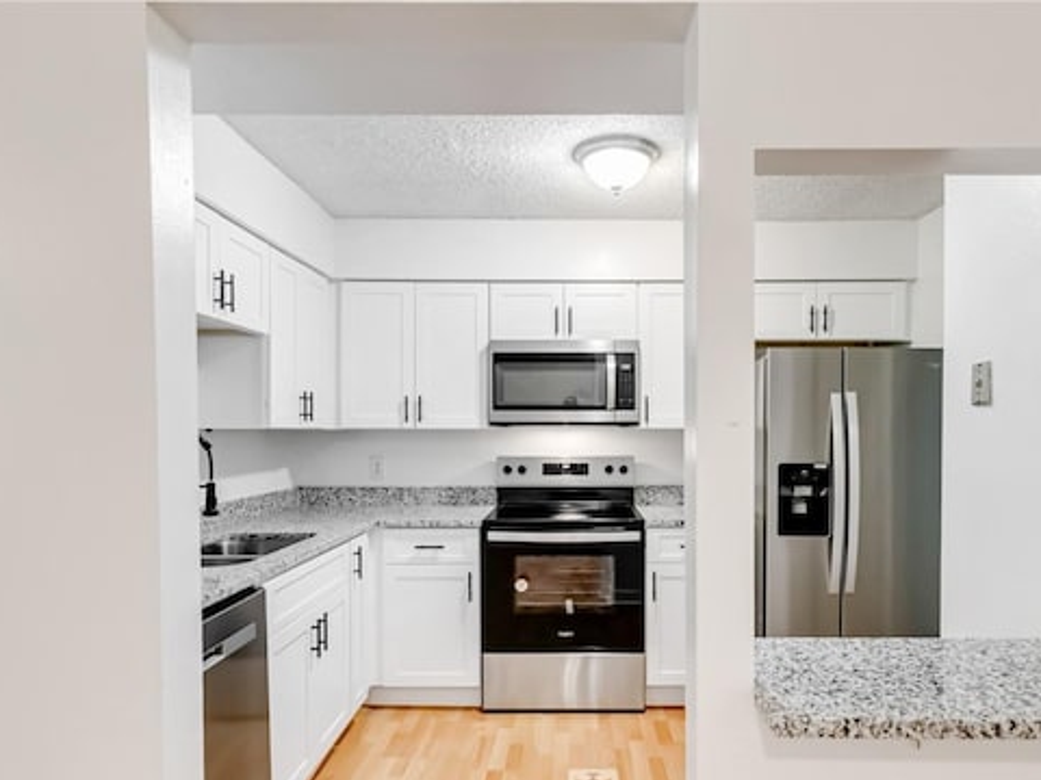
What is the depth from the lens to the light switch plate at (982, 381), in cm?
169.9
